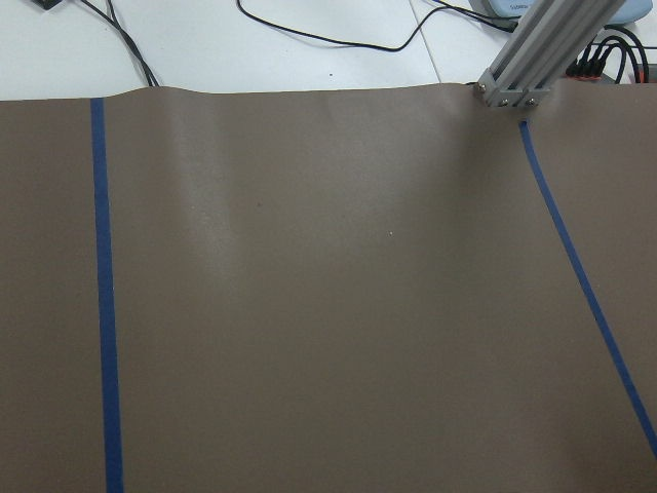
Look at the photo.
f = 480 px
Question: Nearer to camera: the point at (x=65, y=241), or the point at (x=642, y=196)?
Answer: Of the point at (x=65, y=241) and the point at (x=642, y=196), nearest the camera position is the point at (x=65, y=241).

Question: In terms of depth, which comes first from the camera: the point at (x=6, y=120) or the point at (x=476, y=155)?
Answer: In the depth comparison of the point at (x=6, y=120) and the point at (x=476, y=155), the closer one is the point at (x=6, y=120).

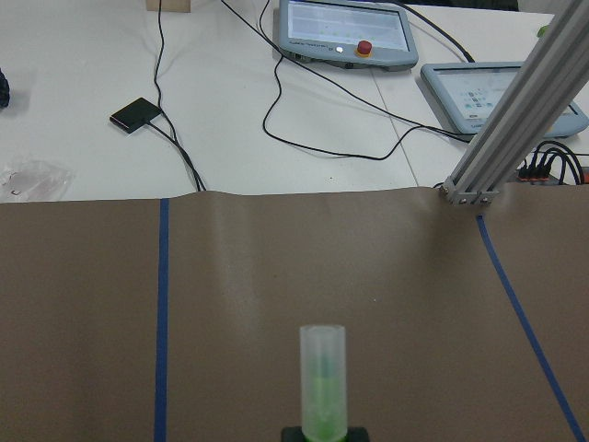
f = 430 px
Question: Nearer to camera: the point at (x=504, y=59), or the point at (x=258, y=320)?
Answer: Of the point at (x=504, y=59) and the point at (x=258, y=320), nearest the camera position is the point at (x=258, y=320).

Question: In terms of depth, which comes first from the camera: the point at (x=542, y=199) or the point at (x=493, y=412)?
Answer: In the depth comparison of the point at (x=542, y=199) and the point at (x=493, y=412), the closer one is the point at (x=493, y=412).

